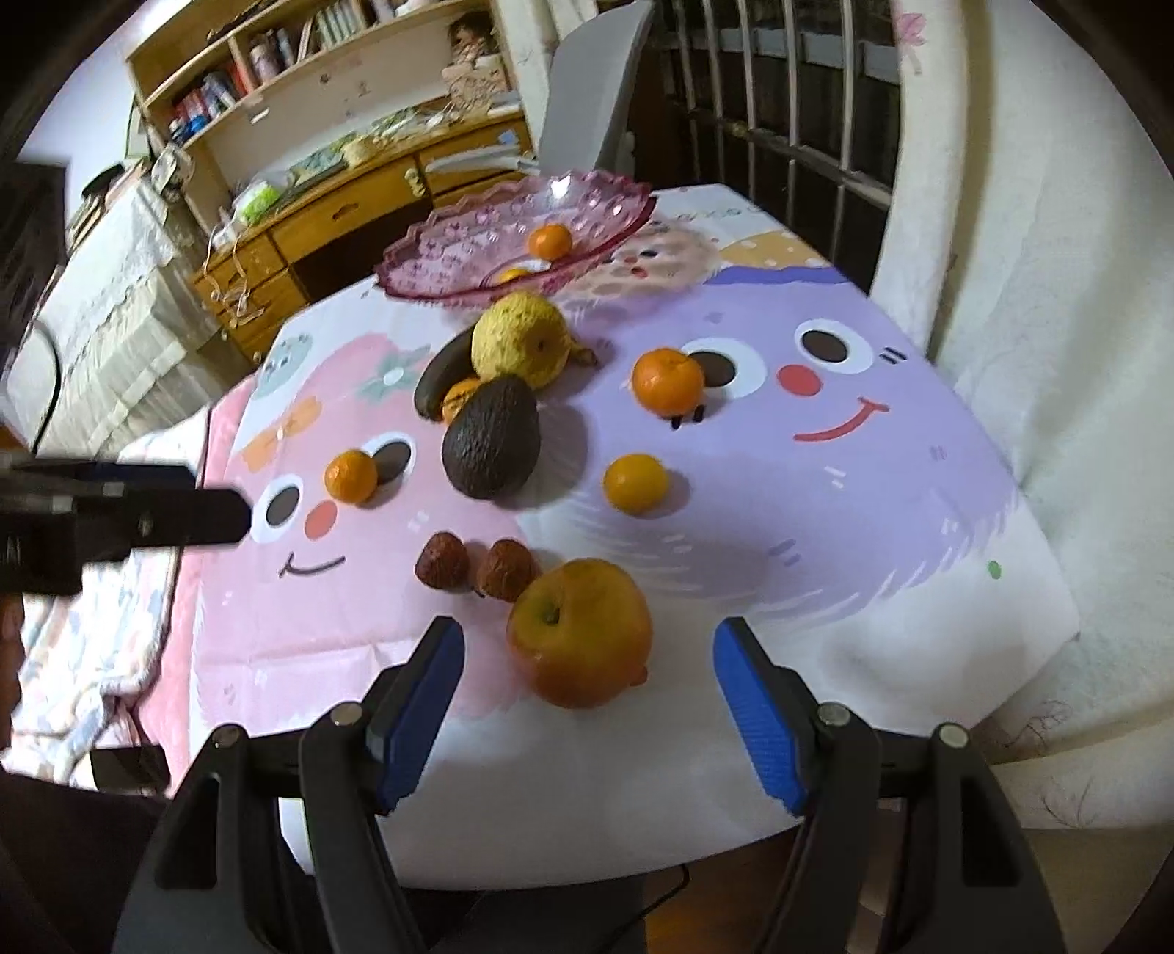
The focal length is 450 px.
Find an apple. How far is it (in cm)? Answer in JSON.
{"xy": [580, 632], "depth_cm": 17.0}
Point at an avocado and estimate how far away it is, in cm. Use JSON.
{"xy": [492, 437], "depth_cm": 23.9}
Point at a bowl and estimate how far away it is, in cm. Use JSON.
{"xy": [456, 243], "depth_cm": 42.6}
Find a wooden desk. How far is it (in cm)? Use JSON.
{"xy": [353, 213], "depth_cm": 94.4}
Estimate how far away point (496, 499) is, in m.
0.276
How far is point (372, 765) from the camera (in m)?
0.065
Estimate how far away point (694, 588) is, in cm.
22.6
